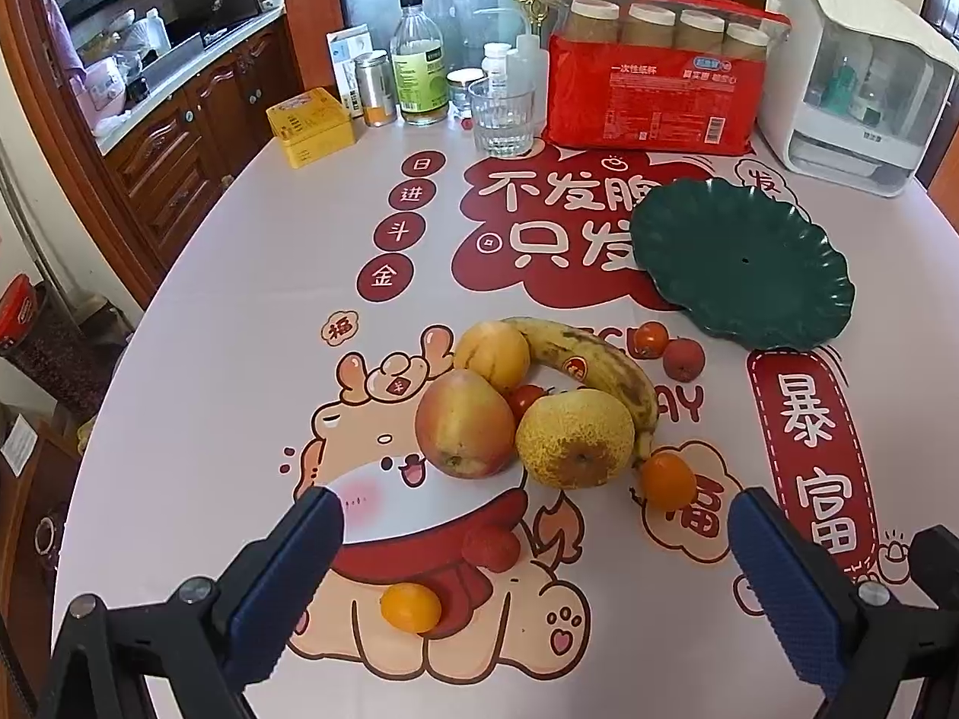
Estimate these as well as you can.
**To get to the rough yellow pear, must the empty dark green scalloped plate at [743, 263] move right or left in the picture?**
left

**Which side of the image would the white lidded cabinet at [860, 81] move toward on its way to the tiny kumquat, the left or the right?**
left

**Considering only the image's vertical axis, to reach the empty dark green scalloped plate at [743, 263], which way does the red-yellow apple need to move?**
up

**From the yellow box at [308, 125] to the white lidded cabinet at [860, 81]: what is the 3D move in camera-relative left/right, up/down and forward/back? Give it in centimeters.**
74.5 right / 4.6 up / 11.3 back

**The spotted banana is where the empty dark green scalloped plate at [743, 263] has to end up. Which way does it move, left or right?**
left

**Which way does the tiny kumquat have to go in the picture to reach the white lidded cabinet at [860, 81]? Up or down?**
up

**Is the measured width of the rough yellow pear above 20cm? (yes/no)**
no

